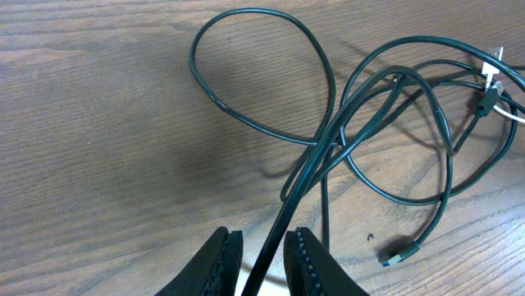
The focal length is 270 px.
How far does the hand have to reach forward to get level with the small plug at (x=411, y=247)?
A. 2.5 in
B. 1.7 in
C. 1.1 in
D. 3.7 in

D.

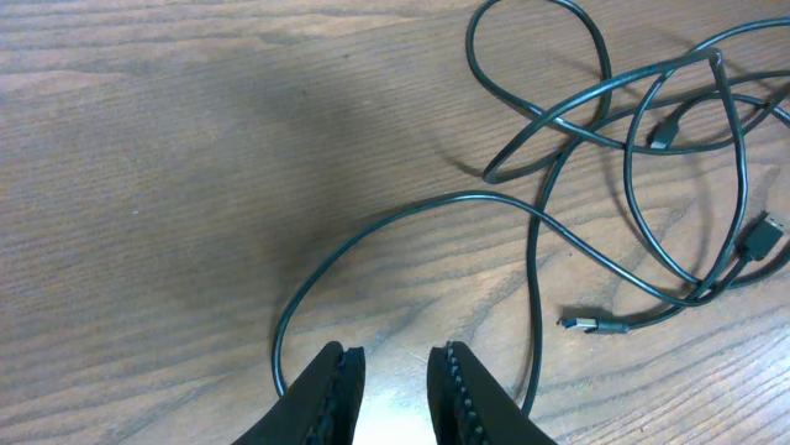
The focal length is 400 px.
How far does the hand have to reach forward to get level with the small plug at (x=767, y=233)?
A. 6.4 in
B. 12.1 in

A.

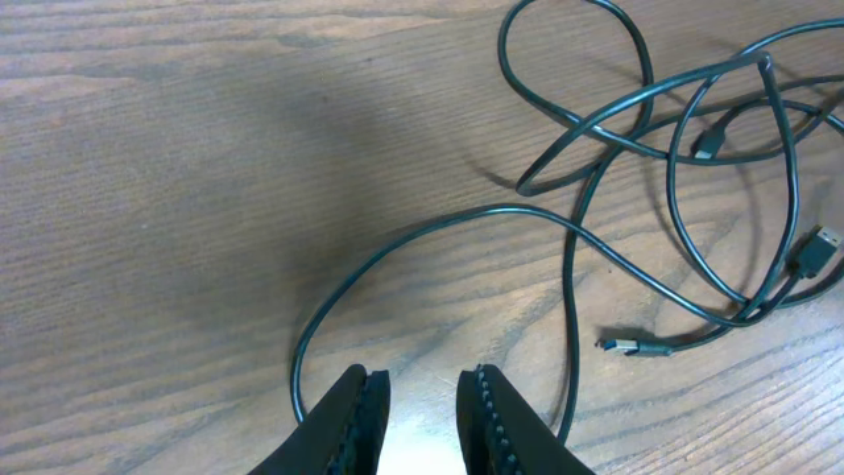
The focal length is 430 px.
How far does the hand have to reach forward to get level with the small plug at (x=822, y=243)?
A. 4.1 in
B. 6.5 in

B.

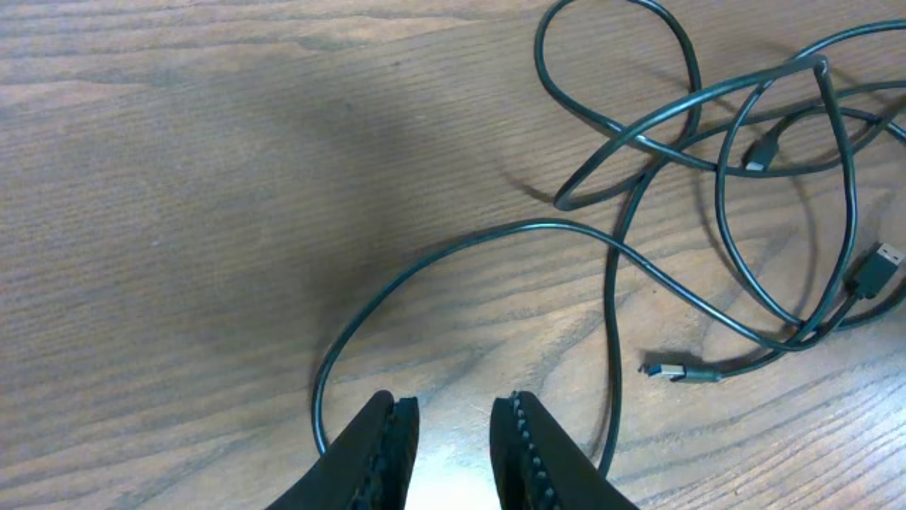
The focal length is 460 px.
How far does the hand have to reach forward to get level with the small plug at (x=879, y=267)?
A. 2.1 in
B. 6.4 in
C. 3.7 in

B.

